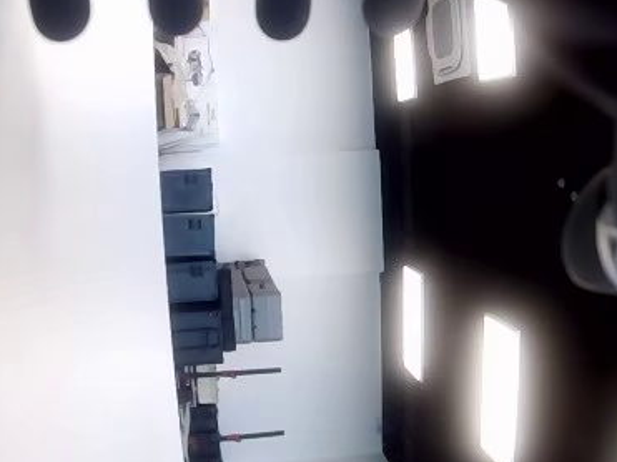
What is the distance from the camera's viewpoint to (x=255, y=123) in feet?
13.505

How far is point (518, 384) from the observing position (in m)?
2.915

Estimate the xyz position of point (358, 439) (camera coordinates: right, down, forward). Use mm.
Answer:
(331, 1356, 4382)

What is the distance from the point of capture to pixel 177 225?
3.803 meters

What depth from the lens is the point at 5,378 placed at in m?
0.115

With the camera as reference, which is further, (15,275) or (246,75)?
(246,75)

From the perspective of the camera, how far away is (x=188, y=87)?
13.281 ft

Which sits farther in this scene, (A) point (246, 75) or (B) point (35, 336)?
(A) point (246, 75)

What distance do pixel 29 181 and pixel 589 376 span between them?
266.4 centimetres

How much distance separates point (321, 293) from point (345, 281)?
0.161 metres

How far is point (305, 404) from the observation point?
4.311 metres

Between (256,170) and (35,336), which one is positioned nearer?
(35,336)

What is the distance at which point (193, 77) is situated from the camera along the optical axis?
13.267 feet

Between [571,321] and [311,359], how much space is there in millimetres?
2008

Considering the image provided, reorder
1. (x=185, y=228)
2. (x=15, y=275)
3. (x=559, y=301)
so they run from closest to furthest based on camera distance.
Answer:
(x=15, y=275) → (x=559, y=301) → (x=185, y=228)

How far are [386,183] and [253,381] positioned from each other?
147.0cm

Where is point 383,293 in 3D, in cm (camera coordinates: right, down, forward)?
(46.5, 38.5, 430.2)

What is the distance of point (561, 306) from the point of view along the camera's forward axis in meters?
2.688

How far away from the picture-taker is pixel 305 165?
4193mm

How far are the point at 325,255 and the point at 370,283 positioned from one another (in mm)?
335

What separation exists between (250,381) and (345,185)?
52.86 inches

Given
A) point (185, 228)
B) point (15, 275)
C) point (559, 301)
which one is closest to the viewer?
point (15, 275)

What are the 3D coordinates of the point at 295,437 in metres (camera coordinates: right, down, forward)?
(-0.080, 1.325, 4.323)
